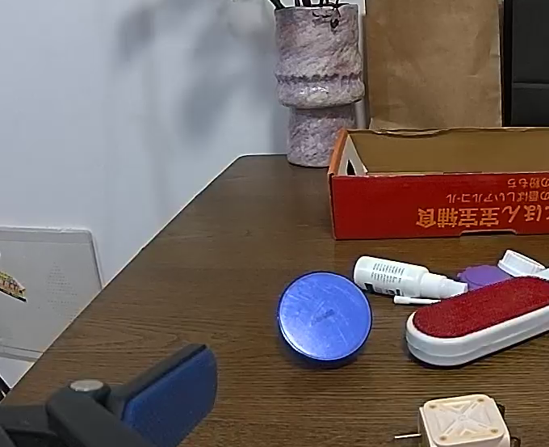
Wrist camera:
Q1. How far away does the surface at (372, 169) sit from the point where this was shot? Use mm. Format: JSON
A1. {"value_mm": 819}

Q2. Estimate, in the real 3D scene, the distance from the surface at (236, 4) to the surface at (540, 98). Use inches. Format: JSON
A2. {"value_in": 20.2}

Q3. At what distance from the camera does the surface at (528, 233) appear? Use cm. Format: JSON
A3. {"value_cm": 58.8}

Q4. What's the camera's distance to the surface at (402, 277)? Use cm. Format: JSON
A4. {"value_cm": 48.2}

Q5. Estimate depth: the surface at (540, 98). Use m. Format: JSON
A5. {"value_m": 0.782}

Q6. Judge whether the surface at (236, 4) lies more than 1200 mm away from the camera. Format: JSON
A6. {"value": false}

